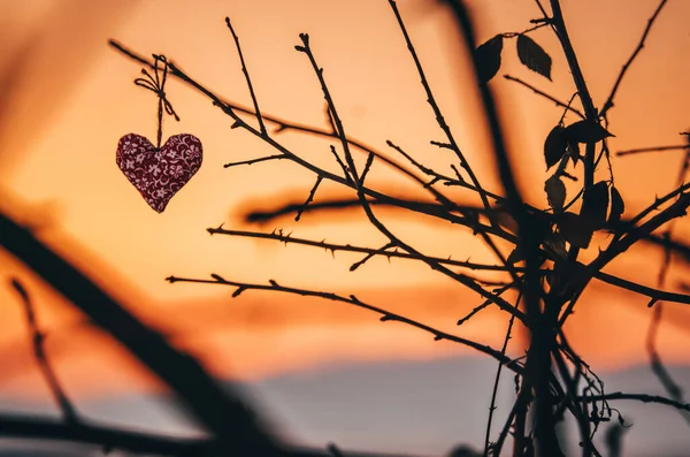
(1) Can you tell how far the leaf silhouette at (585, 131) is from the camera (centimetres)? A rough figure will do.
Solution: 125 centimetres
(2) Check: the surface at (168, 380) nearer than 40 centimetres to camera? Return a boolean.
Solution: False
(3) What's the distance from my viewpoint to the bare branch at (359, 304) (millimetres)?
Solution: 1233 millimetres
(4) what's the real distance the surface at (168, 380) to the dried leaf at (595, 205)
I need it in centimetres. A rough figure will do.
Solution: 53 centimetres
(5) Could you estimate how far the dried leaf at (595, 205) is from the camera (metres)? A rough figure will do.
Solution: 1.22 metres
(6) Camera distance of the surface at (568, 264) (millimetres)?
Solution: 1200 millimetres
